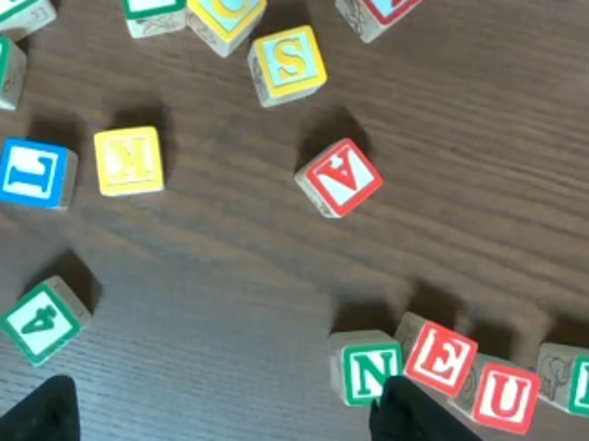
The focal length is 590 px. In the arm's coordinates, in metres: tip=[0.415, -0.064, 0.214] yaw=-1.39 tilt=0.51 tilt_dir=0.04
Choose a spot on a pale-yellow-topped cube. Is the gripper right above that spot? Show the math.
Pale-yellow-topped cube: at (131, 175)
Where the gripper would land: (187, 284)
Offset right in the picture ~ -0.028 m
Offset up in the picture ~ 0.055 m
Picture right, in the arm's axes = (cos(yaw), sin(yaw)) = (cos(-1.39), sin(-1.39)) = (0.180, -0.984)
Picture up, in the arm's axes = (-sin(yaw), cos(yaw)) = (0.984, 0.180)
Move = offset right * picture right + offset up * picture up = -0.028 * (0.180, -0.984) + 0.055 * (0.984, 0.180) = (0.049, 0.037) m
Target = tip + move = (0.415, -0.064) + (0.049, 0.037) = (0.464, -0.027) m
Distance to move = sqrt(0.049**2 + 0.037**2) = 0.061 m
Lined up (within 0.02 m)? 0.061 >= 0.02, so no
